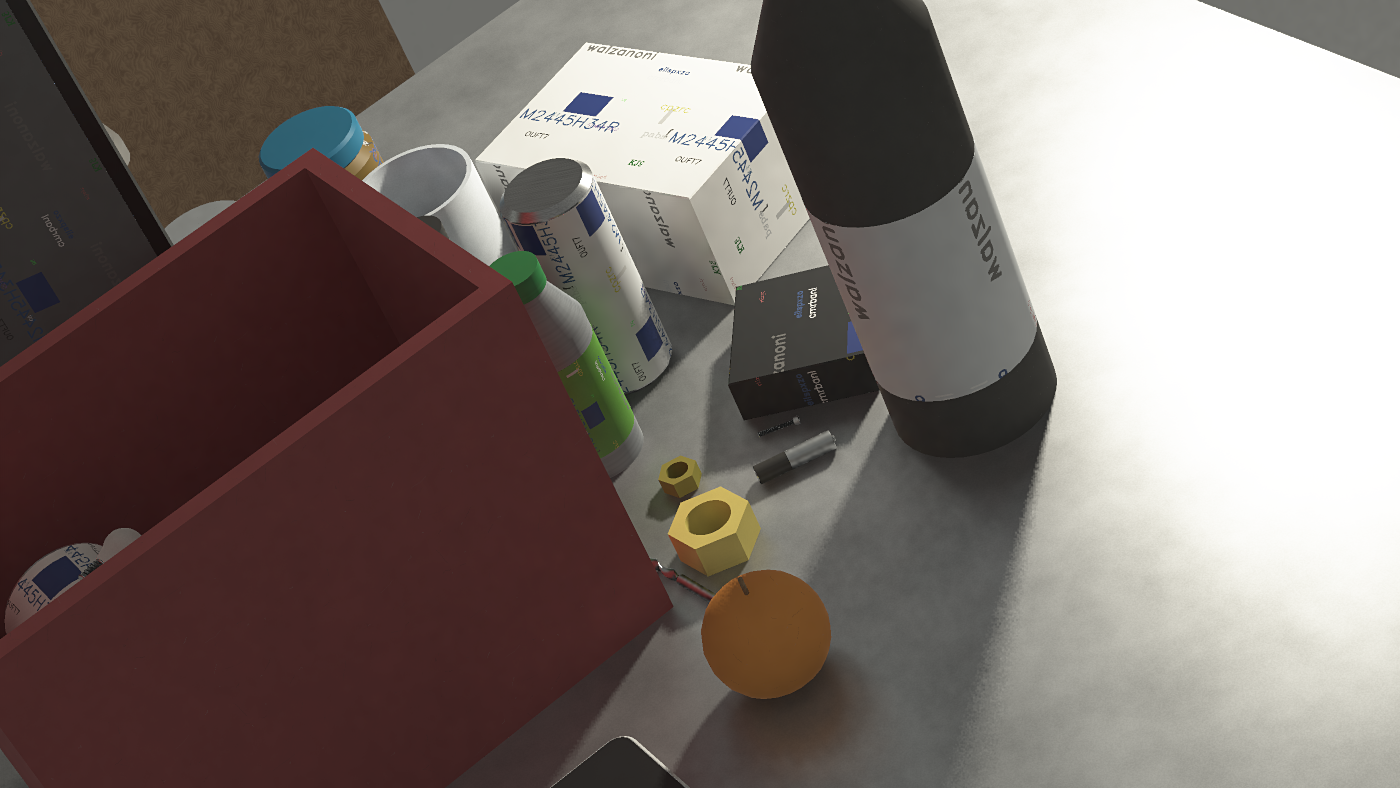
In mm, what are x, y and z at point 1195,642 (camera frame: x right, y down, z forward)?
(226, 114, 1318)

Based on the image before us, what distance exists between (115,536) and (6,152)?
0.735ft

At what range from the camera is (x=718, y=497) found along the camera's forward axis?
1475 mm

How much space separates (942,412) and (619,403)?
188 millimetres

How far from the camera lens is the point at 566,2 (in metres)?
1.94

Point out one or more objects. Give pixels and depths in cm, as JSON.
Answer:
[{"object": "nut", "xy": [680, 476], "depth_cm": 153.0}]

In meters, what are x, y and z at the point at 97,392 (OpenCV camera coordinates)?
(-0.301, -0.001, 1.440)

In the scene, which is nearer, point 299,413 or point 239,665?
point 239,665

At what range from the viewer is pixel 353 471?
1312 mm

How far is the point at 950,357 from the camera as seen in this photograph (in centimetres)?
142.2

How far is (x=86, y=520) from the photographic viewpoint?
146.5 centimetres

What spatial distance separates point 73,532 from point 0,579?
4.3cm

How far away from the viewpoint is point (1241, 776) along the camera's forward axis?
1.25m

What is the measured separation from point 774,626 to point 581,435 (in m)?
0.13

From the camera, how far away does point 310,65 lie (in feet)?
11.43

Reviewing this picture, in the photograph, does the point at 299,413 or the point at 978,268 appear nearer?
the point at 978,268

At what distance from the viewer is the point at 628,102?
1667 mm
